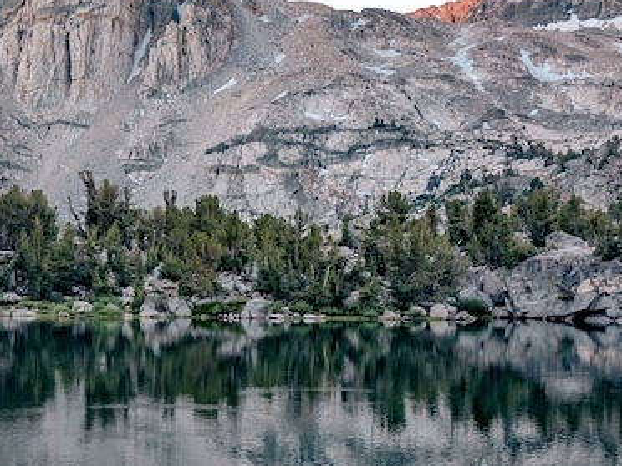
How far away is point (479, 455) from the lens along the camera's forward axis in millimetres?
44876

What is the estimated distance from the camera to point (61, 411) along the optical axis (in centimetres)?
5318

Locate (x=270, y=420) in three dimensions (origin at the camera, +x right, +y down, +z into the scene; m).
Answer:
(-1.97, 8.86, 52.40)

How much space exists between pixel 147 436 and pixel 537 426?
1824cm

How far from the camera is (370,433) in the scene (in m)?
49.7

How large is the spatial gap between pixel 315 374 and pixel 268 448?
2913 cm

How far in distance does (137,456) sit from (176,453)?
5.48 ft

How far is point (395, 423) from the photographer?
5285cm

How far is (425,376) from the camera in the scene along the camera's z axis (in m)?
74.0

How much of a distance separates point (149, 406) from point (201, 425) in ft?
21.0

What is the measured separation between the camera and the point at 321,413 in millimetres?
55574

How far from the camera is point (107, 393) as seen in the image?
200 feet

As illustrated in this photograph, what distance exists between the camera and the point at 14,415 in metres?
51.5

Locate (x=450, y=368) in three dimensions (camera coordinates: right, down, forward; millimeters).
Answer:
(9717, 9644, 79788)

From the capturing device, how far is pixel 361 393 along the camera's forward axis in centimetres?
6427

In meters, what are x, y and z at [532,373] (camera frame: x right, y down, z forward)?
(14.87, 9.62, 77.19)
